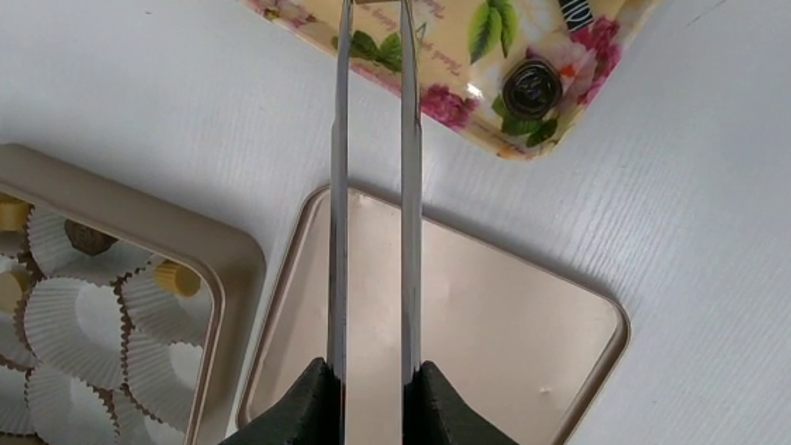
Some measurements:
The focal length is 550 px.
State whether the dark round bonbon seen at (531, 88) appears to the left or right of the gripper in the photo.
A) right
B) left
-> A) right
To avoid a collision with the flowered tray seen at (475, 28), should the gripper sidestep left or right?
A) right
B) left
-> B) left
